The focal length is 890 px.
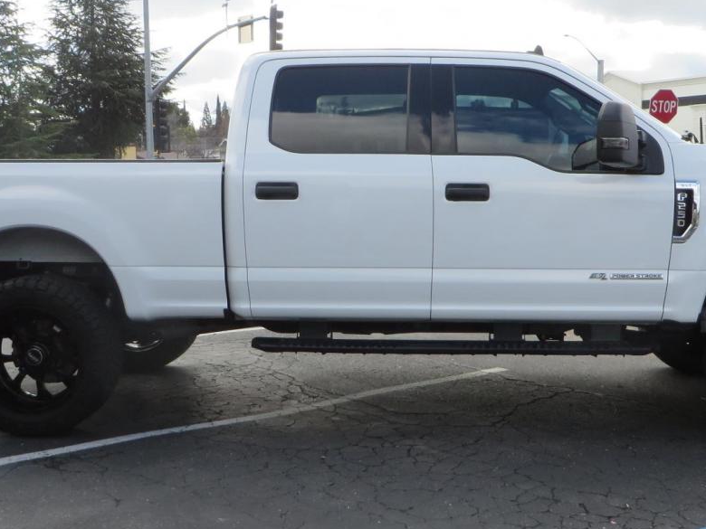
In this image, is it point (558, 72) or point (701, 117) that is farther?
point (701, 117)

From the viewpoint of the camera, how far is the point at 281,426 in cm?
556

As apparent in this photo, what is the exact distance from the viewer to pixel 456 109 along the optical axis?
4984 millimetres

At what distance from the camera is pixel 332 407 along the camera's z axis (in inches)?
236

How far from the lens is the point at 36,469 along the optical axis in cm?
486

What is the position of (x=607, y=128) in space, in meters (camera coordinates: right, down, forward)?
(1.29, -0.68, 4.47)

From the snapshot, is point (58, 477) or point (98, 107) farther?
point (98, 107)

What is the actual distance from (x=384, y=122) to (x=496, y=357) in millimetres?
3238

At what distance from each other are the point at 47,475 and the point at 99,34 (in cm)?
3976

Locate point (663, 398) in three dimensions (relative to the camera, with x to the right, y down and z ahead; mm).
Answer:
(2163, 935, 6135)

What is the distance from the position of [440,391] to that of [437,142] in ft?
7.05

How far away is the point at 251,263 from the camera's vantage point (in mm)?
5000

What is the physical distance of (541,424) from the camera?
5.50 m

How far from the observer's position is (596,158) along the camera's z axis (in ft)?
15.6

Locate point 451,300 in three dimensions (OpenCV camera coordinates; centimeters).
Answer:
(55, 20, 494)

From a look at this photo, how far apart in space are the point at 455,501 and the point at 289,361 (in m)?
3.46

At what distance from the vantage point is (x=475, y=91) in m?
5.00

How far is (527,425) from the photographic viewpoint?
548 cm

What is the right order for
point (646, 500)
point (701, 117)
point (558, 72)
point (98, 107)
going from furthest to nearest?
point (701, 117) > point (98, 107) > point (558, 72) > point (646, 500)

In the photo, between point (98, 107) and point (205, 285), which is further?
point (98, 107)

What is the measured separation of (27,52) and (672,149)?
1127 inches

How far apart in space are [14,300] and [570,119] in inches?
130

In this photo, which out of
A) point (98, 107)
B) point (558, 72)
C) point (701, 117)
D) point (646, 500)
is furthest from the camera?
point (701, 117)
